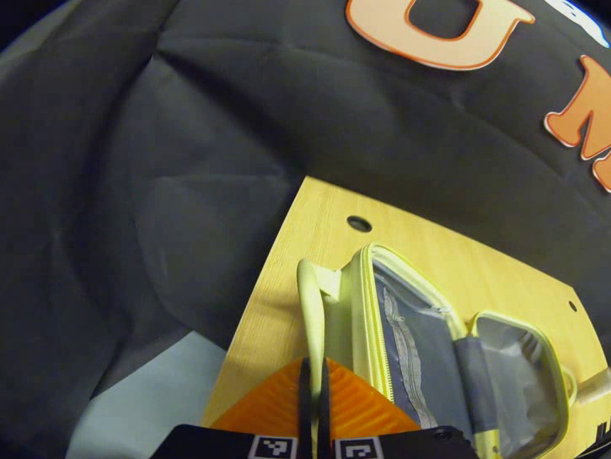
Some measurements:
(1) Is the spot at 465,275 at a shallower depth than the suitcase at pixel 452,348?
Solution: No.
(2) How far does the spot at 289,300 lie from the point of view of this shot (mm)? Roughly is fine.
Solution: About 349 millimetres.
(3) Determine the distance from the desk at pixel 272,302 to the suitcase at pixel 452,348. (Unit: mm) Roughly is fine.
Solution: About 266 millimetres.
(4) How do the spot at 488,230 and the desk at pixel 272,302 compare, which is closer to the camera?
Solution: The desk at pixel 272,302.
